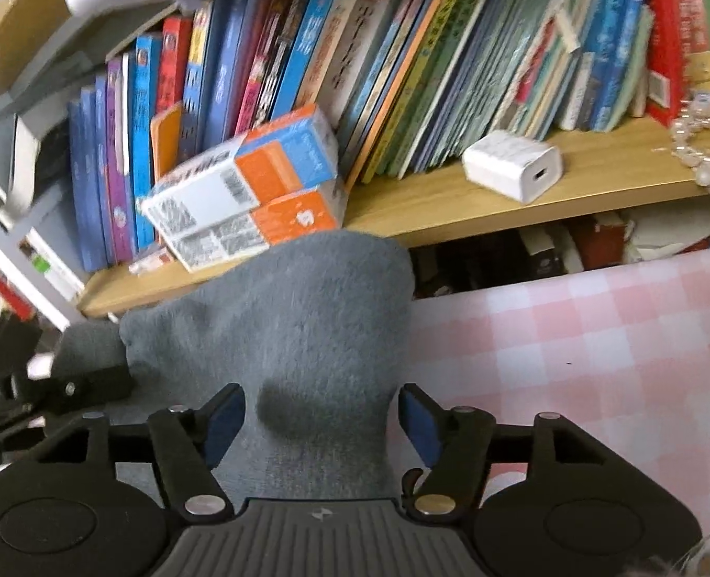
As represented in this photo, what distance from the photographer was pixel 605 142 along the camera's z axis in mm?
231

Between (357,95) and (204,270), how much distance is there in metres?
0.18

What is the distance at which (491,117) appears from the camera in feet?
0.81

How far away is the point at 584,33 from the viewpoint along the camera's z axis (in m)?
0.19

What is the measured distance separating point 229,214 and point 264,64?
0.363ft

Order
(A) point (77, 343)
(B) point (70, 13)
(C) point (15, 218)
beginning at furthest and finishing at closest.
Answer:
(C) point (15, 218)
(B) point (70, 13)
(A) point (77, 343)

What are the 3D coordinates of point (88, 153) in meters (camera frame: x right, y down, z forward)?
(-0.257, -0.136, 0.302)

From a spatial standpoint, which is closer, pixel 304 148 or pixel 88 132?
pixel 304 148

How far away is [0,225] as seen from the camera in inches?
11.24

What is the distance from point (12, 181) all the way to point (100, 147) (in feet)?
0.36

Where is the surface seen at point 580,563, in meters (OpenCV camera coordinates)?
(0.034, 0.039, 0.039)

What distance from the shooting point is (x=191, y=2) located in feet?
0.60

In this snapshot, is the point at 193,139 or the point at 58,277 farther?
the point at 58,277

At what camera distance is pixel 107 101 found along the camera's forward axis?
262 millimetres

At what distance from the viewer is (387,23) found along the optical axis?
0.21m

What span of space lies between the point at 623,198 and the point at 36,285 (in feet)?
1.74

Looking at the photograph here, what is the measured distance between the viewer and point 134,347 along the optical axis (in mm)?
189

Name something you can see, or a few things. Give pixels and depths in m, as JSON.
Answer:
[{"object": "tablecloth", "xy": [595, 348], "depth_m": 0.181}, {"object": "white charger", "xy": [516, 165], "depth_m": 0.207}]
